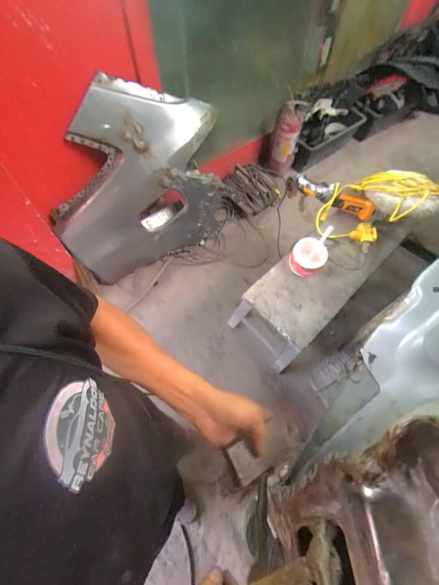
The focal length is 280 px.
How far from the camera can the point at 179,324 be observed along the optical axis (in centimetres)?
150.3

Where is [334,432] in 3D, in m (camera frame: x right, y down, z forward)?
(0.250, 0.305, 0.626)

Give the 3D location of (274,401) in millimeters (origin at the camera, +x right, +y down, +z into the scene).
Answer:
(240, 477, 1252)

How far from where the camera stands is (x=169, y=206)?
1524mm

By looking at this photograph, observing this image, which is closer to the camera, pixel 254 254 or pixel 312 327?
pixel 312 327

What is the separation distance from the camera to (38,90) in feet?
3.22

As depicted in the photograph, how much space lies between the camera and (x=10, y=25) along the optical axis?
2.730 feet

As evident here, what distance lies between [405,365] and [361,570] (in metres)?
0.39

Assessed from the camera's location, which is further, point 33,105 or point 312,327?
point 33,105

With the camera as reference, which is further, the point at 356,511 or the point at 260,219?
the point at 260,219

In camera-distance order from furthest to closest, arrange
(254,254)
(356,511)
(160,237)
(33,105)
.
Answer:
(254,254) > (160,237) > (33,105) > (356,511)

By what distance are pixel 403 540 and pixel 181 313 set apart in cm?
127.8

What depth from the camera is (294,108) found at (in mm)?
1541

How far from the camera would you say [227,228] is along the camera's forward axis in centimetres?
173.5

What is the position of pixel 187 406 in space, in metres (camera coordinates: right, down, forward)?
(-0.045, 0.159, 0.397)

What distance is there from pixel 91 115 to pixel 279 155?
1.13 m

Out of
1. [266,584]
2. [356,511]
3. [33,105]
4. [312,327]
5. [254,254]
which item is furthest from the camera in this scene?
[254,254]

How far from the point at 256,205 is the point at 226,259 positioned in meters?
0.39

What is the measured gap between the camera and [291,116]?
5.110ft

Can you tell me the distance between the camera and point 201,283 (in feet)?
5.21

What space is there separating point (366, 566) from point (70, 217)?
54.08 inches

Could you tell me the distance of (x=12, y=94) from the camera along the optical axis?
98.7 cm

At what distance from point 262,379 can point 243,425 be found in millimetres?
1078
